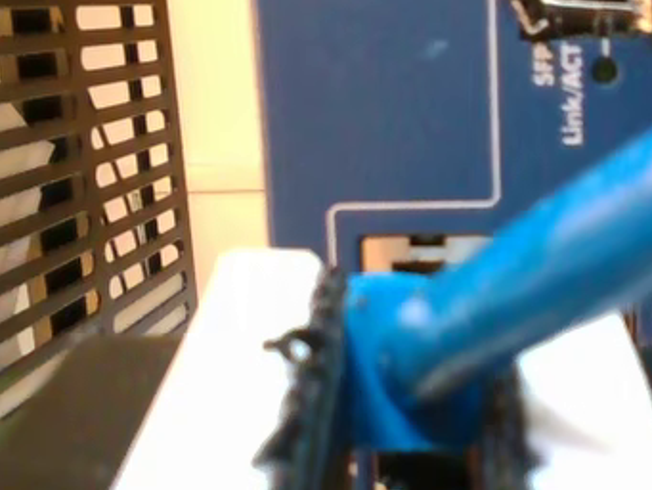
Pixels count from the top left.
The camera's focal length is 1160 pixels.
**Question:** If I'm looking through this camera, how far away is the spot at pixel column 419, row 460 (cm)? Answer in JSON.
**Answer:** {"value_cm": 11.4}

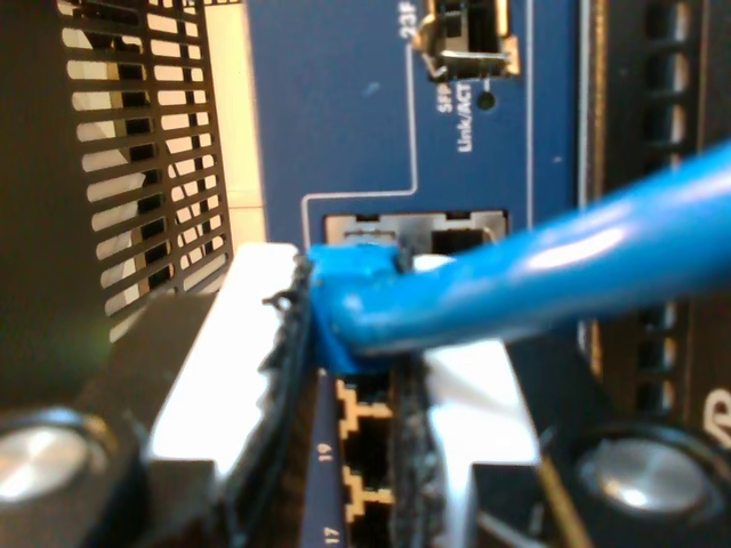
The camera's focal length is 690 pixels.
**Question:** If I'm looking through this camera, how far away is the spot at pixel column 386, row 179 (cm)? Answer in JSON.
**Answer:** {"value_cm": 9.5}

